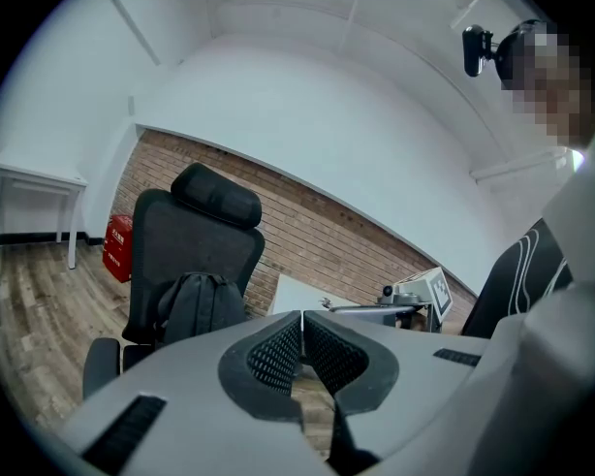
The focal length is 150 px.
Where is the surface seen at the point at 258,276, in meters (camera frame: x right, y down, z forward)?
(-0.297, 0.293, 1.063)

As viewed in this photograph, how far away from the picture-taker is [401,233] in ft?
3.408

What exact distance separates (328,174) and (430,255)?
120.0 cm

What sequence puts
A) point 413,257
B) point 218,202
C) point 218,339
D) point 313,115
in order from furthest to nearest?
1. point 413,257
2. point 313,115
3. point 218,202
4. point 218,339

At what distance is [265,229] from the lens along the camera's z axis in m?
1.063

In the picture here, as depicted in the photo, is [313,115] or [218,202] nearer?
[218,202]

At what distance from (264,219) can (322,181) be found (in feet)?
1.636

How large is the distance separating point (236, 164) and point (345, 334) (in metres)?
1.257

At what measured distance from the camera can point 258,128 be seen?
92.4cm

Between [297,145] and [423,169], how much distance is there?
1.176 m

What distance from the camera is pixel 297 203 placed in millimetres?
1076

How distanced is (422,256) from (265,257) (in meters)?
1.499

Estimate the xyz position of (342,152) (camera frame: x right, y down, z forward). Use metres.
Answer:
(0.334, -0.637, 0.975)

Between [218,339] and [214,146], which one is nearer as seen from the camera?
[218,339]

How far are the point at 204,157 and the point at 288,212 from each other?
851mm

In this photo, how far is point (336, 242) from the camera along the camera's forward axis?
43.52 inches

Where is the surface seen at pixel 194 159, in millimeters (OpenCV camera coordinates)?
(-872, -667, 1003)

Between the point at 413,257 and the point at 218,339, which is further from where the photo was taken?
the point at 413,257

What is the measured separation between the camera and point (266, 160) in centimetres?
94.1

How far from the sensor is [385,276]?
1.150 m

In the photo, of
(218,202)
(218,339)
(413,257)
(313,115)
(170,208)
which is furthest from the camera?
(413,257)

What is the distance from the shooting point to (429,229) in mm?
1062

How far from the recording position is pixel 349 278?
1.120 m
